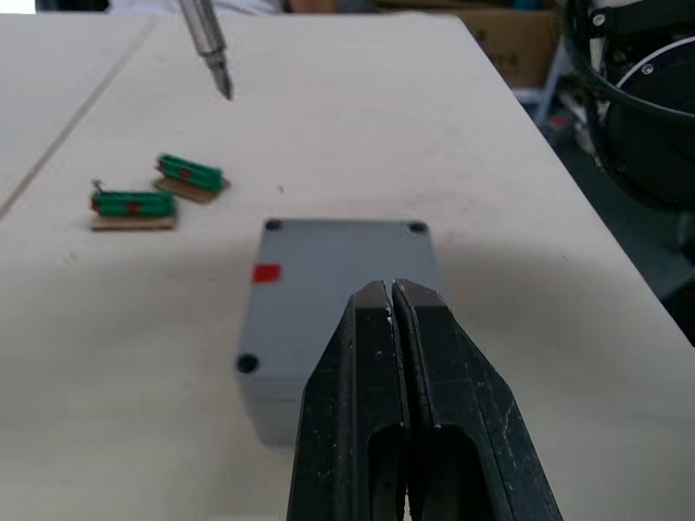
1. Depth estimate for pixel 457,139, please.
Roughly 13.7 in
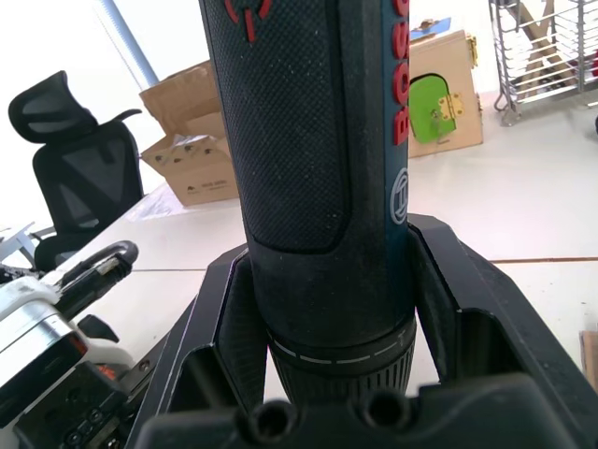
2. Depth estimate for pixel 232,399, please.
Roughly 2.6 in
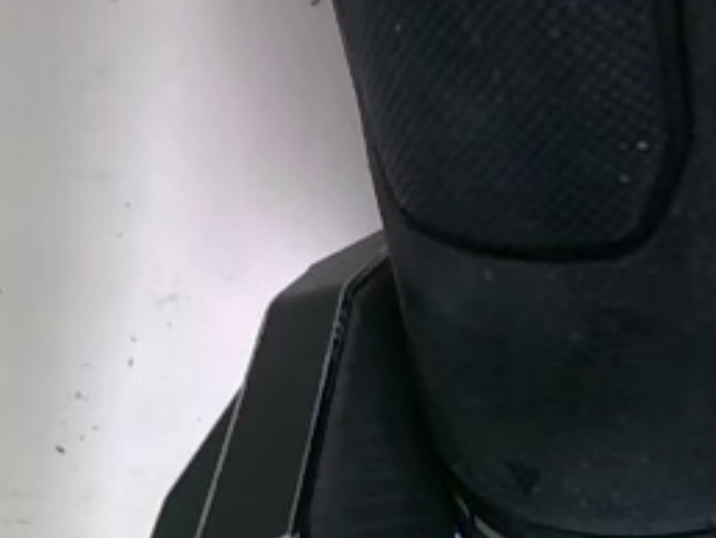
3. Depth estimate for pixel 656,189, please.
Roughly 2.6 in
